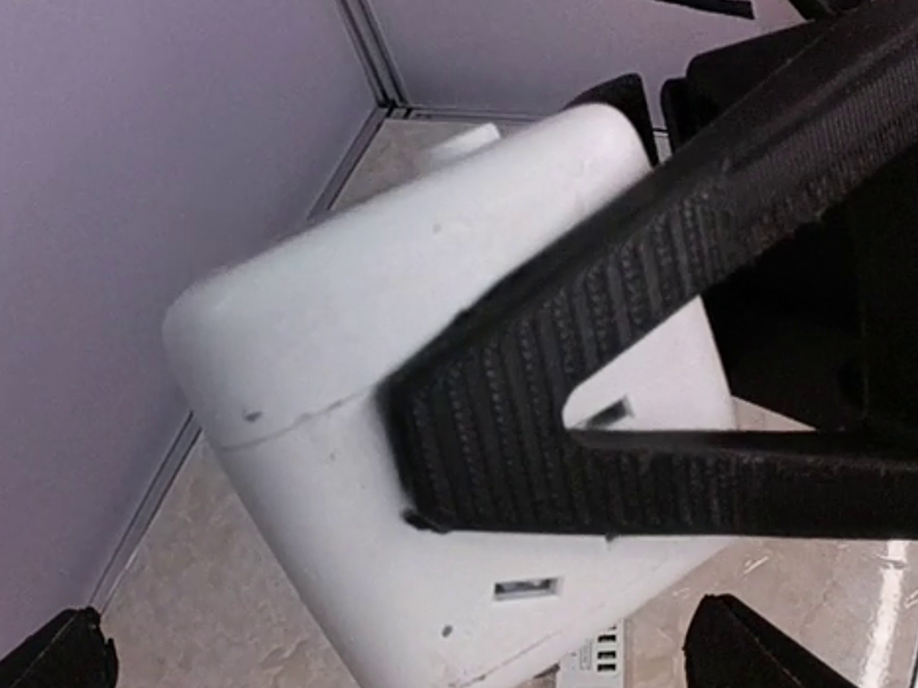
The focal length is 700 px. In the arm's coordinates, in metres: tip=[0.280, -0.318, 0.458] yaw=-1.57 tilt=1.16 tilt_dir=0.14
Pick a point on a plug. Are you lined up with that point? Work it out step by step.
Plug: at (317, 512)
Going straight down, the gripper lands at: (396, 649)
Offset right in the image: about 0.007 m (measured in the arm's xy plane; from this camera angle, the point appears left of the landing spot)
Offset up in the image: about 0.004 m
Image right, in the arm's axes = (cos(yaw), sin(yaw)) = (cos(-1.57), sin(-1.57)) = (0.001, -1.000)
Image up, in the arm's axes = (-sin(yaw), cos(yaw)) = (1.000, 0.001)
Move = offset right * image right + offset up * image up = 0.007 * (0.001, -1.000) + 0.004 * (1.000, 0.001) = (0.004, -0.007) m
Target = tip + move = (0.280, -0.318) + (0.004, -0.007) = (0.284, -0.325) m
Distance to move = sqrt(0.004^2 + (-0.007)^2) = 0.008 m
Lined up (within 0.02 m)? 0.008 < 0.02, so yes
